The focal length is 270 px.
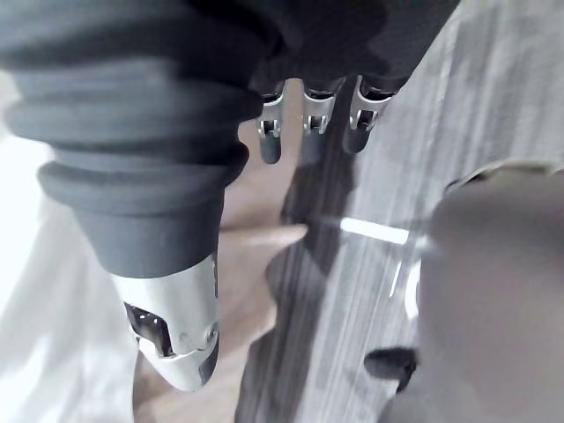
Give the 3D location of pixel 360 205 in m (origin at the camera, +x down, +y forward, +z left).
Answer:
(-0.037, 0.614, -0.196)

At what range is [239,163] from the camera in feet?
0.20

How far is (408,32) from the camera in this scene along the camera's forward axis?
0.193 feet

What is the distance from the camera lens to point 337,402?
0.66m

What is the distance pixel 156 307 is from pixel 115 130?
1.62 inches

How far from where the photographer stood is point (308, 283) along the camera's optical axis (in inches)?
26.82

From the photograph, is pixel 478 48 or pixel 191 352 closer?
pixel 191 352

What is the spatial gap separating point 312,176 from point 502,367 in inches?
24.24

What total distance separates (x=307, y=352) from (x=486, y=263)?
704 mm

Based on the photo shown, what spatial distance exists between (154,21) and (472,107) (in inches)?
25.70

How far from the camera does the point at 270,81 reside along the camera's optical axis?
2.71 inches

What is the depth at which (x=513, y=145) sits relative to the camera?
493mm

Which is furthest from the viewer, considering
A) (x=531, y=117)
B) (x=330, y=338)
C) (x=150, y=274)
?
(x=330, y=338)

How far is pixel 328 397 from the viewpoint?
674 millimetres

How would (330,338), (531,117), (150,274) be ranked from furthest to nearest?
(330,338)
(531,117)
(150,274)

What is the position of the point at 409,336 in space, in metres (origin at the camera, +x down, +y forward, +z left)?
(0.252, 0.586, -0.293)

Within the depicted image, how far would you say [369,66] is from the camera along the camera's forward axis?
0.07m

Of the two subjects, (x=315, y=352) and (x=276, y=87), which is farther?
(x=315, y=352)

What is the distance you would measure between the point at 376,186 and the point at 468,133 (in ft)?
0.63

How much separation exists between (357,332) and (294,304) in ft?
0.54

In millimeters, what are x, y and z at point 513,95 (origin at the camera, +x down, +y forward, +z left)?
(-234, 489, -441)

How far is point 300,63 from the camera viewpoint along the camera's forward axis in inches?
2.49
